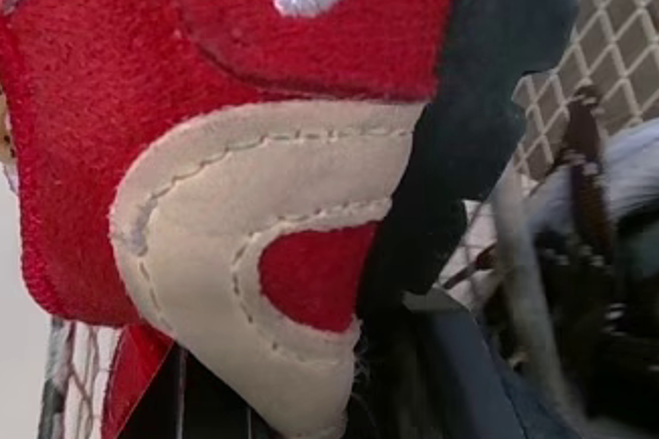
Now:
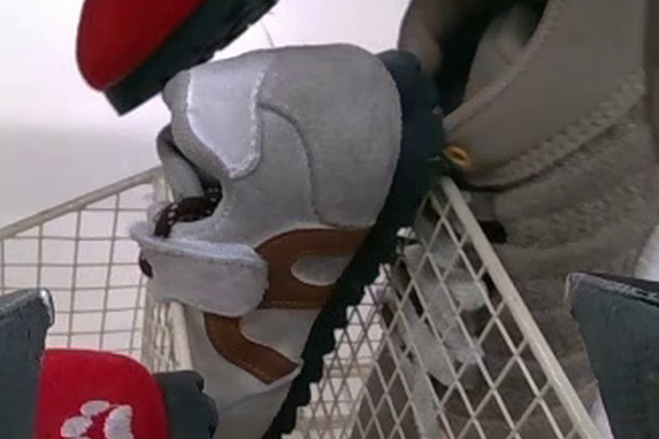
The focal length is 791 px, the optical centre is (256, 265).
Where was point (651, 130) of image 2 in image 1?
out of view
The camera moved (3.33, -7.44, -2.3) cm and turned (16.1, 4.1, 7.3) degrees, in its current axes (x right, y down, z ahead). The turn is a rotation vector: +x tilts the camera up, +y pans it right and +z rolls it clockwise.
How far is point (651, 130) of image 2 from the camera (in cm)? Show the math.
Same point in image 1: out of view, so can't triangulate
Estimated depth ≈ 16.9 cm
